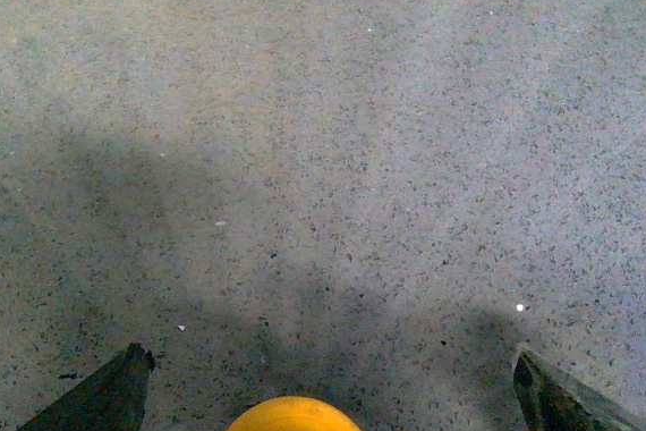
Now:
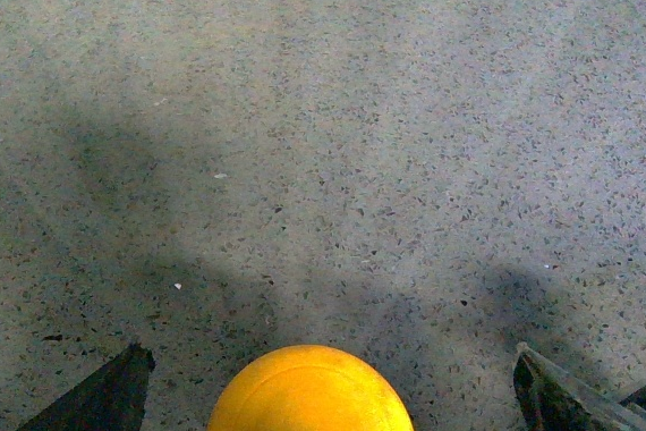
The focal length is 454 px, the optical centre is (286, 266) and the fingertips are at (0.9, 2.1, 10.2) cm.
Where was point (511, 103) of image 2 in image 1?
[489, 152]
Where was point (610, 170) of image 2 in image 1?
[580, 216]
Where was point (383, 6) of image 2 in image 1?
[372, 59]
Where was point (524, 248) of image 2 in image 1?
[499, 291]
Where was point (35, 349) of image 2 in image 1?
[52, 387]
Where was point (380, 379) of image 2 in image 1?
[352, 426]
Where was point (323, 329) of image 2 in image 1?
[314, 368]
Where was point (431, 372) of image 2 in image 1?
[412, 408]
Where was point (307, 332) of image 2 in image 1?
[299, 371]
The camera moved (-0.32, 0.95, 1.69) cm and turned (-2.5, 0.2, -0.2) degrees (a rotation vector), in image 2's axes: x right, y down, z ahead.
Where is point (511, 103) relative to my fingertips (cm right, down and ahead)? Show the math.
Match in image 1: (489, 152)
Lens distortion: small
With the camera's turn undone = (489, 152) rotated by (2.5, -0.2, 0.2) degrees = (490, 132)
Shift in y = 132 - 103 = 29 px
Pixels from centre = 132 - 266 = -134 px
Depth = (focal length * move down - pixels from centre * move ahead) / shift = (454 * 0.95 - (-134) * 1.69) / 29 = (431.3 - (-226.46)) / 29 = 657.76 / 29 = 22.7 cm
Right of the camera ≈ 11.4 cm
Down from the camera ≈ -8.2 cm
From the fingertips = (right, down, depth) - fingertips = (11.4, -8.2, 22.7) - (0.9, 2.1, 10.2) = (10.5, -10.3, 12.5) cm
Between the fingers? no
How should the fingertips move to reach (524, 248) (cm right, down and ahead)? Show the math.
Match in image 1: (499, 291)
Lens distortion: small
With the camera's turn undone = (499, 291) rotated by (2.5, -0.2, 0.2) degrees = (497, 272)
Shift in x = 497 - 524 = -27 px
Pixels from centre = 497 - 286 = 211 px
Depth = (focal length * move right - pixels from centre * move ahead) / shift = (454 * (-0.32) - 211 * 1.69) / (-27) = (-145.28 - 356.59) / (-27) = -501.87 / (-27) = 18.6 cm
Right of the camera = (x - centre x) * depth / focal length = (524 - 286) * 18.6 / 454 = 9.8 cm
Down from the camera = (y - centre y) * depth / focal length = (248 - 266) * 18.6 / 454 = -0.7 cm
From the fingertips = (right, down, depth) - fingertips = (9.8, -0.7, 18.6) - (0.9, 2.1, 10.2) = (8.9, -2.8, 8.4) cm
Between the fingers? no
